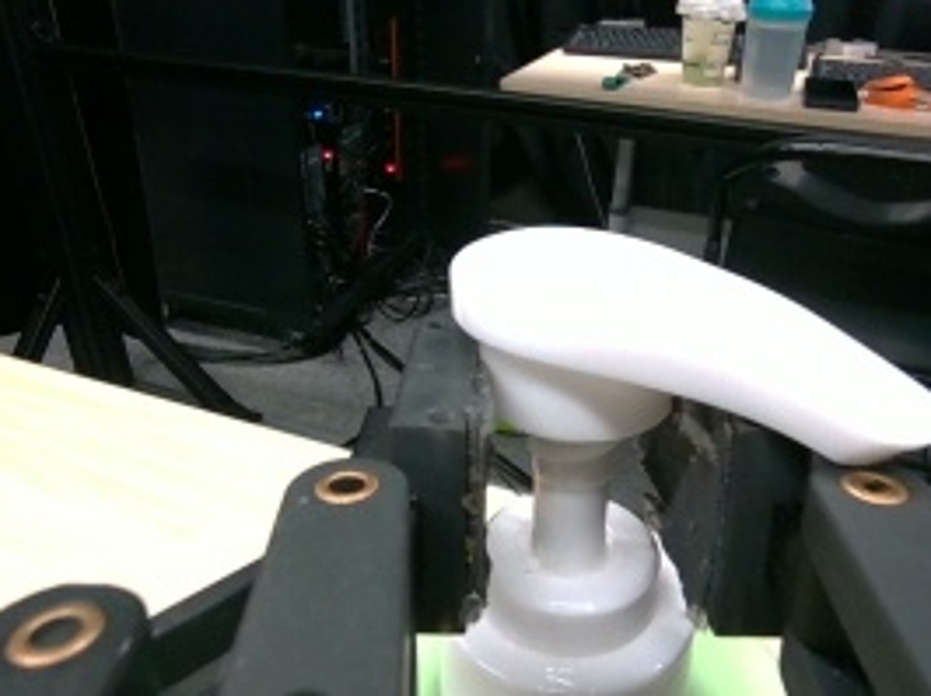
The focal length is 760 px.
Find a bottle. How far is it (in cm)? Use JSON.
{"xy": [778, 5], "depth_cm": 106.4}
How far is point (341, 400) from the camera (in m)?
1.742
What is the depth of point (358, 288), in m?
1.984
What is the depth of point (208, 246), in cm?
177.0
